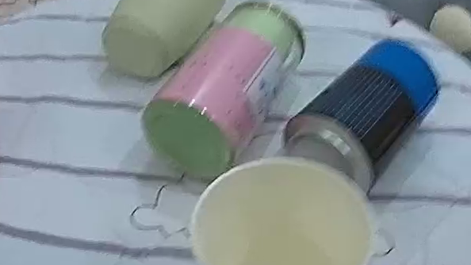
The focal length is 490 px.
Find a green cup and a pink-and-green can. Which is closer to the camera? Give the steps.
Green cup: at (164, 24), depth ≈ 36.9 cm
Pink-and-green can: at (222, 95), depth ≈ 29.3 cm
Compare the depths: 29.3 < 36.9
Answer: pink-and-green can
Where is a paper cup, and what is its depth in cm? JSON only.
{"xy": [280, 254], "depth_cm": 24.6}
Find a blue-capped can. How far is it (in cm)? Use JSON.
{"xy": [366, 112], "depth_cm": 28.1}
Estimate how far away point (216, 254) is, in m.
0.215
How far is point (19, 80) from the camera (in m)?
0.400
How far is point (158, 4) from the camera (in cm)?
37.2
